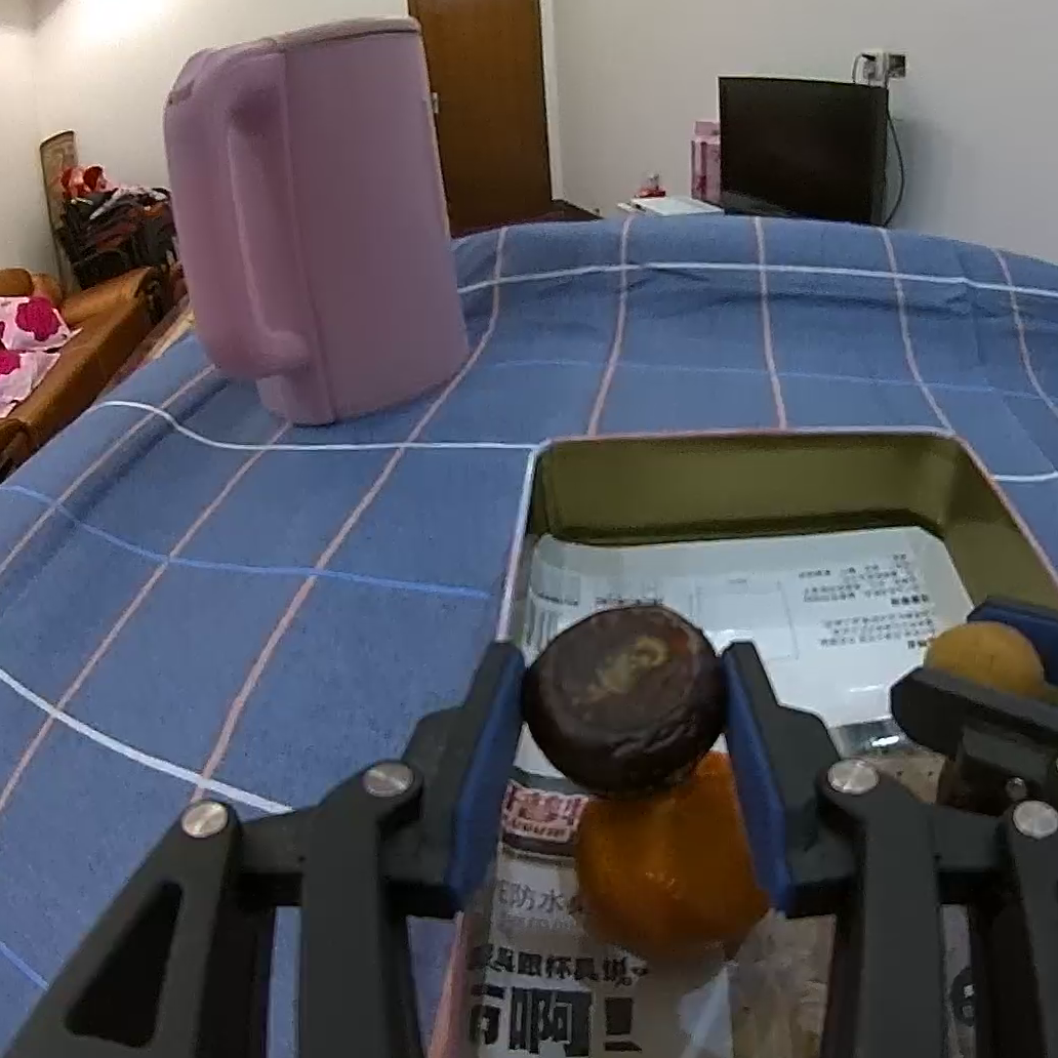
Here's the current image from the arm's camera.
Suppose the camera were aimed squarely at the pink jug. Which way, right or left, should it pan to center the dark brown wrinkled fruit at x=623, y=696?
Answer: Right.
In photo terms, if a rope tied to the blue checked cloth at x=225, y=599 is pulled rightwards, does the blue checked cloth at x=225, y=599 move toward the centre or away from the centre?
Answer: Toward the centre.
If an editor dragged the two together until they overlapped, respecting occlusion by depth, which of the pink jug or the orange at x=663, y=867 would get covered?
Answer: The pink jug.
Subtracting the camera distance of the pink jug from that of the dark brown wrinkled fruit at x=623, y=696, is the result negative or positive?
Answer: Negative.
If the pink jug were pushed straight toward the dark brown wrinkled fruit at x=623, y=696, which way would it move from the camera's view, right or left?
Answer: Right.
